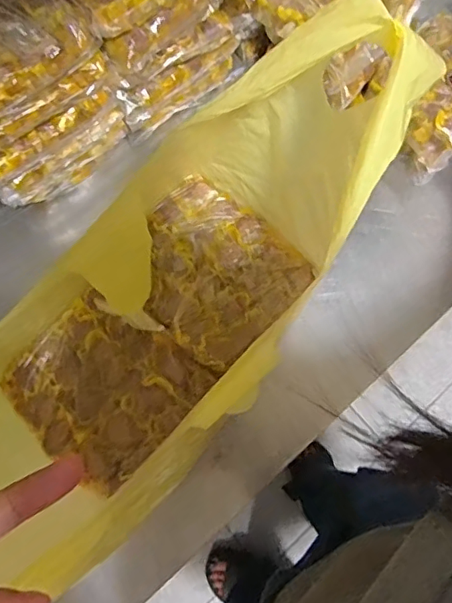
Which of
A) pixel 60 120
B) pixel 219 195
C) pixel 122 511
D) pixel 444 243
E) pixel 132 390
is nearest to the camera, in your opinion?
pixel 122 511

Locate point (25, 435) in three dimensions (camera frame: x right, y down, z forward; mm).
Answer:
(-145, 96, 401)

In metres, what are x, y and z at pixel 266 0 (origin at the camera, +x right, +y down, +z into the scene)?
(0.041, -0.305, 0.510)

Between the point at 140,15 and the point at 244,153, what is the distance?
0.630 ft

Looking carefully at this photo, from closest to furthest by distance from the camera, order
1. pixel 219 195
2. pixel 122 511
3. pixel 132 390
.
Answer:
pixel 122 511
pixel 132 390
pixel 219 195

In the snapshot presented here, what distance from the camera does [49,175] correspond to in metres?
0.55

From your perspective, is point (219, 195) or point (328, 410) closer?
point (219, 195)

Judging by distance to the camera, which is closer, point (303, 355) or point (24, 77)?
point (24, 77)

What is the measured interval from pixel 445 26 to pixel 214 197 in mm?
357

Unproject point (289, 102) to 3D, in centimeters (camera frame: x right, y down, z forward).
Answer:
(4.2, -13.1, 33.7)

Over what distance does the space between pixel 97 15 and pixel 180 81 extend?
0.433ft

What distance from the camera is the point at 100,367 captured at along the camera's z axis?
0.41 m

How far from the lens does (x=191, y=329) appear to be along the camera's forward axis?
0.42 meters

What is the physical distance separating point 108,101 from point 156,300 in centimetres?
23.5

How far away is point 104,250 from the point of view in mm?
306

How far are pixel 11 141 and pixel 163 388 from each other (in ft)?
0.90

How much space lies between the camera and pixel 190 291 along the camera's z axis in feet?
1.39

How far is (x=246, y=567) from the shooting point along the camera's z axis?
1202mm

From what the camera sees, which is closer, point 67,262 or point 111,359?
point 67,262

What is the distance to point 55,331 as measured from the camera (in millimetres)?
422

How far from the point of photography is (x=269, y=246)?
1.413 feet

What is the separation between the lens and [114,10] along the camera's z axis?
0.45 meters

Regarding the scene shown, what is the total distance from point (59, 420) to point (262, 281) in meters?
0.18
